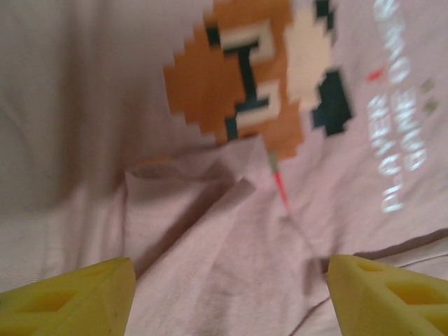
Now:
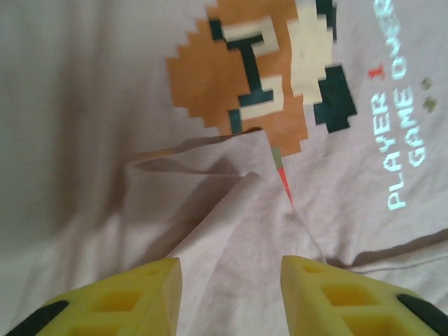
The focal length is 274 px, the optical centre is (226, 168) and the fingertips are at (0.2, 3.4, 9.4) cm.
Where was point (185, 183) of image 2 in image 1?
[181, 189]
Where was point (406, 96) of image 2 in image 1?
[405, 99]
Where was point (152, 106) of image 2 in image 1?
[150, 114]
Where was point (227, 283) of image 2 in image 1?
[223, 282]
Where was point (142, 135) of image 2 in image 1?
[141, 142]
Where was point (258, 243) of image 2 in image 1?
[253, 245]
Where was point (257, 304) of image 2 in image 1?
[251, 302]
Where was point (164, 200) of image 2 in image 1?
[161, 205]
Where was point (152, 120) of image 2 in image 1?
[151, 127]
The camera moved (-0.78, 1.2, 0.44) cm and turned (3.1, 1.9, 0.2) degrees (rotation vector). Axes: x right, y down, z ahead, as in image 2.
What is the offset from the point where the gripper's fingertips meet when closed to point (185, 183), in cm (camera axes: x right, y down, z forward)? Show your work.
Match in image 1: (181, 189)
Lens distortion: small
Corrected for the turn = (181, 189) rotated by (-3.1, -1.9, -0.2) degrees = (171, 204)
Parallax in y = 204 - 183 = 21 px
Pixels from centre = 204 - 168 = 36 px
Depth = (focal length × move down - pixels from centre × move ahead) / parallax = (274 × 1.2 - 36 × 0.44) / 21 = (328.8 - 15.84) / 21 = 312.96 / 21 = 14.9 cm
Right of the camera = (x - centre x) × depth / focal length = (185 - 226) × 14.9 / 274 = -2.2 cm
Down from the camera = (y - centre y) × depth / focal length = (183 - 168) × 14.9 / 274 = 0.8 cm
Offset = (right, down, depth) - fingertips = (-2.2, 0.8, 14.9) - (0.2, 3.4, 9.4) = (-2.4, -2.6, 5.5) cm
Would closing now pinch that exact spot? no
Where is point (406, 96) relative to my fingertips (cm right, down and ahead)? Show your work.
Match in image 1: (405, 99)
Lens distortion: small
Corrected for the turn = (405, 99) rotated by (-3.1, -1.9, -0.2) degrees = (390, 115)
Parallax in y = 115 - 96 = 19 px
Pixels from centre = 115 - 168 = -53 px
Depth = (focal length × move down - pixels from centre × move ahead) / parallax = (274 × 1.2 - (-53) × 0.44) / 19 = (328.8 - (-23.32)) / 19 = 352.12 / 19 = 18.5 cm
Right of the camera ≈ 12.3 cm
Down from the camera ≈ -5.0 cm
Offset = (right, down, depth) - fingertips = (12.3, -5.0, 18.5) - (0.2, 3.4, 9.4) = (12.1, -8.4, 9.1) cm
Would closing now pinch that exact spot? no
